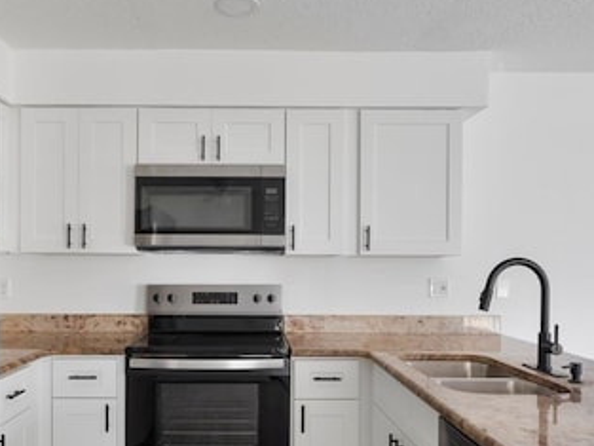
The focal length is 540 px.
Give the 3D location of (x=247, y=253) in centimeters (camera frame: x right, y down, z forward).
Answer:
(-29, 18, 302)

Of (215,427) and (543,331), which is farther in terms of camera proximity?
(215,427)

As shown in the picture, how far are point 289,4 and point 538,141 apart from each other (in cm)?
179

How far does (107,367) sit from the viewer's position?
2537 millimetres

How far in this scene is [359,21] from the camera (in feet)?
8.67

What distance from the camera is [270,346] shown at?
2.66 m

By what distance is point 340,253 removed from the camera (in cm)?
297

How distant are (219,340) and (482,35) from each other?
80.7 inches

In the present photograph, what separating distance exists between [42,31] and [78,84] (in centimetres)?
30

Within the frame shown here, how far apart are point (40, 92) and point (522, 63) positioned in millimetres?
2668

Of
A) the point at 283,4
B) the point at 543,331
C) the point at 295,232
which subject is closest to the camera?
the point at 543,331

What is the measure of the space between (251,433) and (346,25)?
6.57ft

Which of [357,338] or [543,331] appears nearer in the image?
[543,331]

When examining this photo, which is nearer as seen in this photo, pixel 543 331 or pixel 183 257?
pixel 543 331

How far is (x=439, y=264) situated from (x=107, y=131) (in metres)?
2.05

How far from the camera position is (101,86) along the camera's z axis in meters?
2.91

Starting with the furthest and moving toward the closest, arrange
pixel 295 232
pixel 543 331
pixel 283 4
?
1. pixel 295 232
2. pixel 283 4
3. pixel 543 331

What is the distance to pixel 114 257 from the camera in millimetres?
3140

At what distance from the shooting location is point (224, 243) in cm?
285

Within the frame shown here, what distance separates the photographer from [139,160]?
291cm

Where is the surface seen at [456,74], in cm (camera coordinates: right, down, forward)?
(84, -77, 303)

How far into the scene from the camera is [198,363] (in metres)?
2.48

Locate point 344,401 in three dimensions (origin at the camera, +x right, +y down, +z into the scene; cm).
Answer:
(23, 90, 262)
